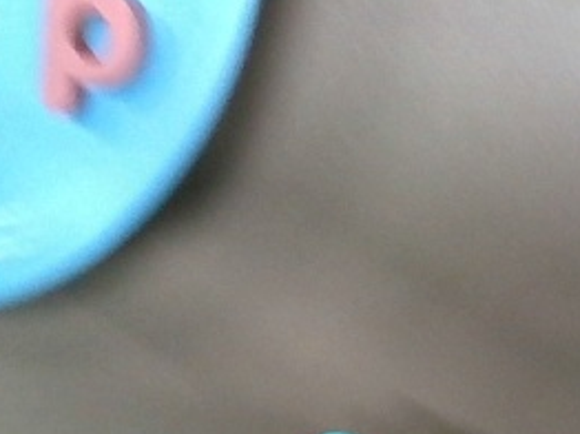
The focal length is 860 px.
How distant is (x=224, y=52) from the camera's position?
0.615ft

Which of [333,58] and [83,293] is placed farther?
[83,293]

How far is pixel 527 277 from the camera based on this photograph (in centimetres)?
19.0

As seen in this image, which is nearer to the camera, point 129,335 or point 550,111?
point 550,111

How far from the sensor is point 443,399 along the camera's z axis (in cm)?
20.2

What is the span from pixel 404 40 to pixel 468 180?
3.5 centimetres

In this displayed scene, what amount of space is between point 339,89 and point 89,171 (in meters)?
0.064

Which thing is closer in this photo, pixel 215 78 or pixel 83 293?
pixel 215 78

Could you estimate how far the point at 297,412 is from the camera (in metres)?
0.215

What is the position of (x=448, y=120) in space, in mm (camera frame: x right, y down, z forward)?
(36, -22, 191)

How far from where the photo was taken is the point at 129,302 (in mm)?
227

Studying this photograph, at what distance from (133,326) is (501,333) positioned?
9.4 cm

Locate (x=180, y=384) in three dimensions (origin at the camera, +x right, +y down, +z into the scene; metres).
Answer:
(-0.027, 0.042, 0.225)

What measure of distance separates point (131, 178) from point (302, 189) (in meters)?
0.040

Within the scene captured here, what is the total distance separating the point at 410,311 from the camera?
20.1 cm

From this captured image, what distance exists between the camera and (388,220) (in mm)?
200

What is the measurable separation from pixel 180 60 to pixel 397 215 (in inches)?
2.42

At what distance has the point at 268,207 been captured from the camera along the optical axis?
0.210m

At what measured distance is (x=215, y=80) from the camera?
187 millimetres

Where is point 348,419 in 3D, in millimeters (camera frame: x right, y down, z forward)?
(15, 49, 211)

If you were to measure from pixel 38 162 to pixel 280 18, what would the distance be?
71mm
